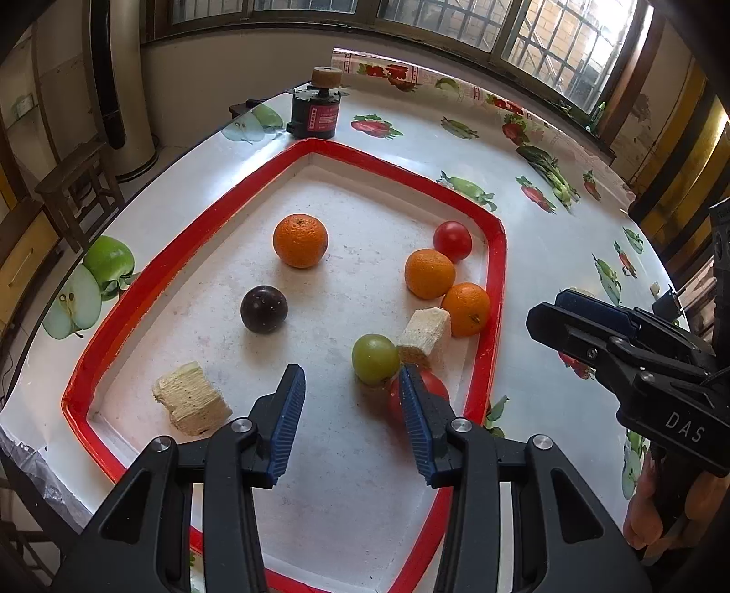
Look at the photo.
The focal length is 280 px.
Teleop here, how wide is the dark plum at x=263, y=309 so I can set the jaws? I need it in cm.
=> 3 cm
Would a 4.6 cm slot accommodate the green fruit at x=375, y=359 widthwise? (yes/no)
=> yes
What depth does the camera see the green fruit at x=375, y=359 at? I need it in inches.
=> 6 in
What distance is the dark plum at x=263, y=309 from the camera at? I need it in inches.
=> 6 in
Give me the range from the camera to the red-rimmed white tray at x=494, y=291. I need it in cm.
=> 19 cm
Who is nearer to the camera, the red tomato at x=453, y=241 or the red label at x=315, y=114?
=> the red tomato
